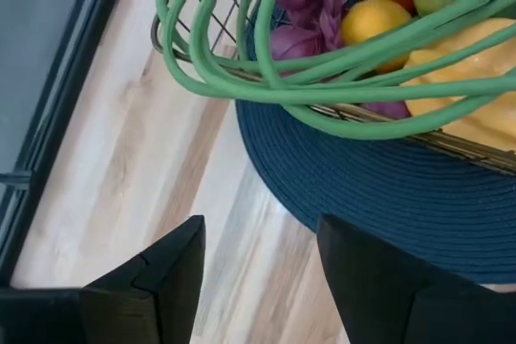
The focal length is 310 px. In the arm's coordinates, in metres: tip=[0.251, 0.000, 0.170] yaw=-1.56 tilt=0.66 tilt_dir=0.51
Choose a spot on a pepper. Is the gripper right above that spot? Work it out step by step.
Pepper: at (498, 127)
Spot straight below the gripper: (315, 237)
Error right in the picture: about 0.115 m
Error up in the picture: about 0.060 m
Picture right, in the arm's axes = (cos(yaw), sin(yaw)) = (cos(-1.56), sin(-1.56)) = (0.011, -1.000)
Picture up, in the arm's axes = (-sin(yaw), cos(yaw)) = (1.000, 0.011)
Move = error right * picture right + error up * picture up = 0.115 * (0.011, -1.000) + 0.060 * (1.000, 0.011) = (0.061, -0.114) m
Goal = tip + move = (0.251, 0.000) + (0.061, -0.114) = (0.312, -0.114) m
Length of the move = sqrt(0.061^2 + (-0.114)^2) = 0.129 m
Lined up (within 0.02 m)? 0.129 >= 0.02, so no
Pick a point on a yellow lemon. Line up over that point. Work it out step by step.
Yellow lemon: at (376, 15)
Spot straight below the gripper: (315, 237)
Error right in the picture: about 0.061 m
Error up in the picture: about 0.155 m
Picture right, in the arm's axes = (cos(yaw), sin(yaw)) = (cos(-1.56), sin(-1.56)) = (0.011, -1.000)
Picture up, in the arm's axes = (-sin(yaw), cos(yaw)) = (1.000, 0.011)
Move = error right * picture right + error up * picture up = 0.061 * (0.011, -1.000) + 0.155 * (1.000, 0.011) = (0.156, -0.059) m
Goal = tip + move = (0.251, 0.000) + (0.156, -0.059) = (0.407, -0.059) m
Length of the move = sqrt(0.156^2 + (-0.059)^2) = 0.167 m
Lined up to begin with (within 0.02 m)? 0.167 >= 0.02, so no
